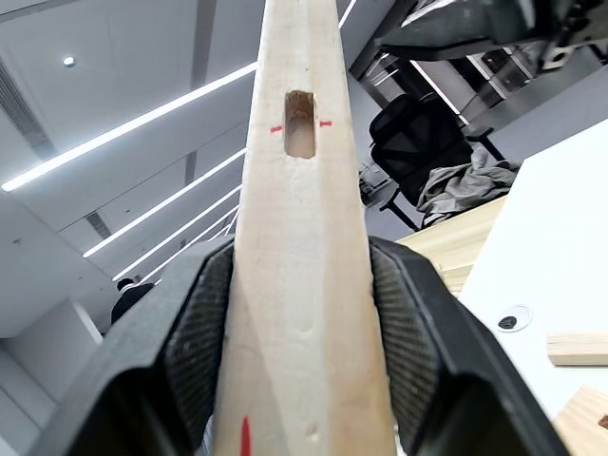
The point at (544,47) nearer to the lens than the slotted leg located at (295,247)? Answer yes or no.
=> No
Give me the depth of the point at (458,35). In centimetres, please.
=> ~15.2 cm
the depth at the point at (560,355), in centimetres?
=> ~34.0 cm
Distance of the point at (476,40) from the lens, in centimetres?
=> ~14.8 cm
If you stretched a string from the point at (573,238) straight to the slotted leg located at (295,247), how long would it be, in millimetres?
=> ~623 mm
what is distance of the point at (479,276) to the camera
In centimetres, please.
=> ~59.7 cm
